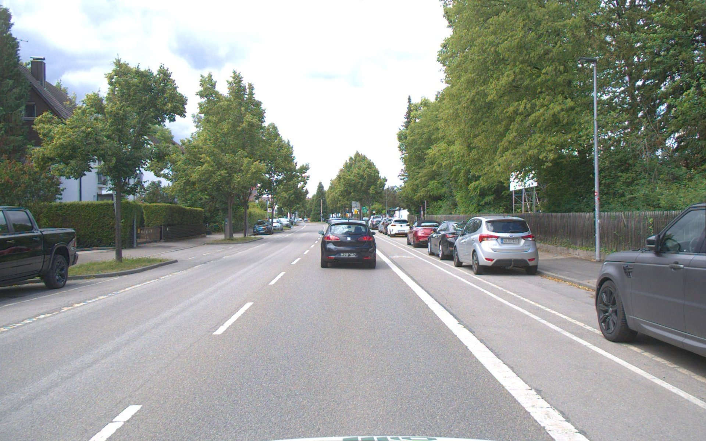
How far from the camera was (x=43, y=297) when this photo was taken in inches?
514

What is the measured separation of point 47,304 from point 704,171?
17101 millimetres

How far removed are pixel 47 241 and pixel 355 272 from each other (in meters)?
7.84

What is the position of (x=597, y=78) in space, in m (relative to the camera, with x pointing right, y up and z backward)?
(8.76, 4.84, -21.78)

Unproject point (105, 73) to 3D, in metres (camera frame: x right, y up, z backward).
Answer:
(-8.43, 4.55, -19.79)

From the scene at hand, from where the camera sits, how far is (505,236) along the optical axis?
16.5 meters

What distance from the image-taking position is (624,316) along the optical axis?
24.3ft

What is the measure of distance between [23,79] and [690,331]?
36.9 m

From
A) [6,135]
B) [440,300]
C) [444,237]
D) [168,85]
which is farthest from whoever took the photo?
[6,135]

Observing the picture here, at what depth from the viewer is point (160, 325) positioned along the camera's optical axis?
8766mm

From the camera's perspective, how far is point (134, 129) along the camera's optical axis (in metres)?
20.8

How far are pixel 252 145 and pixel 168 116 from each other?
19.4 m

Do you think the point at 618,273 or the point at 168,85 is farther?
the point at 168,85

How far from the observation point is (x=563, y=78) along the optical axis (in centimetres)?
2139

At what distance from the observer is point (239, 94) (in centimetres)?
4009

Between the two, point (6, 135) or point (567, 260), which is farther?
point (6, 135)

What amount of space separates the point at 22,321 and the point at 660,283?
934 cm

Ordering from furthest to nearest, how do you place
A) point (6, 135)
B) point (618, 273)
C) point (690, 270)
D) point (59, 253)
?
1. point (6, 135)
2. point (59, 253)
3. point (618, 273)
4. point (690, 270)

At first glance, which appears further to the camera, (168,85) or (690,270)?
(168,85)

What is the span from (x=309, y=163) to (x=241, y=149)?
29791 mm

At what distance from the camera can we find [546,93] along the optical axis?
70.3 feet

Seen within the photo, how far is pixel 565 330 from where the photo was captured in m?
8.32

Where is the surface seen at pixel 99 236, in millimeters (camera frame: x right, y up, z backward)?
(-13502, -977, -30975)
